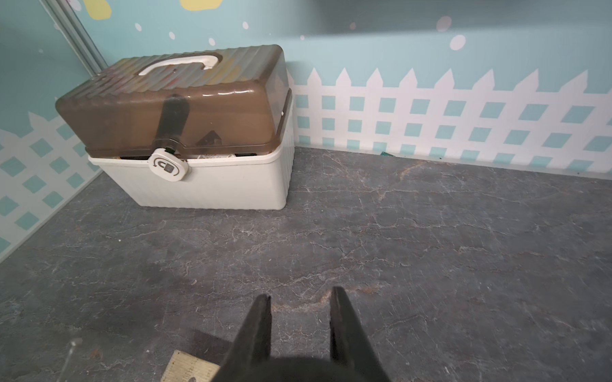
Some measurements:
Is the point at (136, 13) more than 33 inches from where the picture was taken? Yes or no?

no

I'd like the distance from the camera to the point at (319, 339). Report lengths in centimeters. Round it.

30 centimeters

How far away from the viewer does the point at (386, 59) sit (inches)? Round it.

16 inches

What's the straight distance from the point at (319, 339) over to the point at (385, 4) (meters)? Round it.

0.47 meters

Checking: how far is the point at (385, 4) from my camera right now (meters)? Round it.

0.36 meters

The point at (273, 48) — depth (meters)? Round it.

0.35 meters

